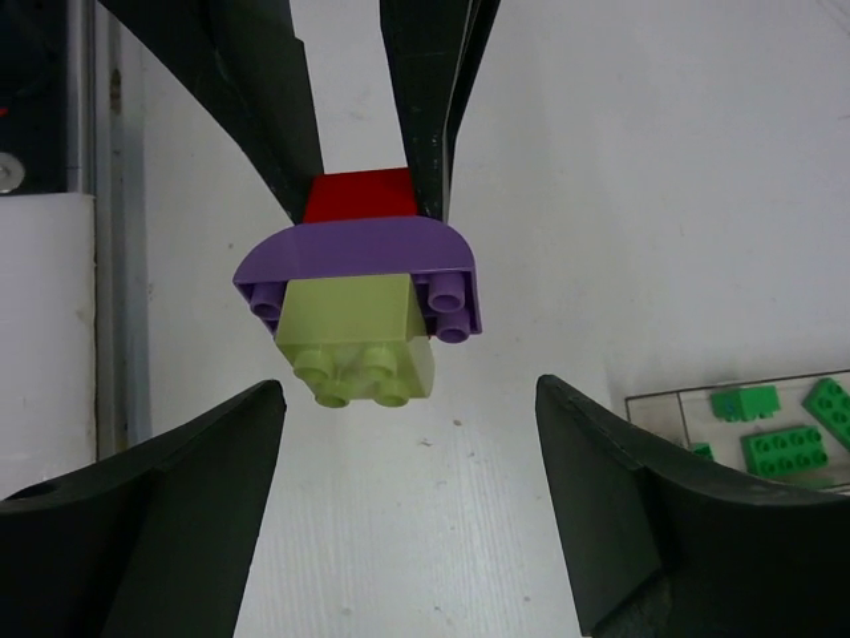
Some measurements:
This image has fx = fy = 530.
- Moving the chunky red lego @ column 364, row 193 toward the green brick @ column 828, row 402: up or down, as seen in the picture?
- down
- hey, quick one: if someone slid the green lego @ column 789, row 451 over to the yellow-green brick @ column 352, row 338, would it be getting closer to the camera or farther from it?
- closer
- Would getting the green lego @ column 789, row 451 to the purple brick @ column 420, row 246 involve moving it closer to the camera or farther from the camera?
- closer
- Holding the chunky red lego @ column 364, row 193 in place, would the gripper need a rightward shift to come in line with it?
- no
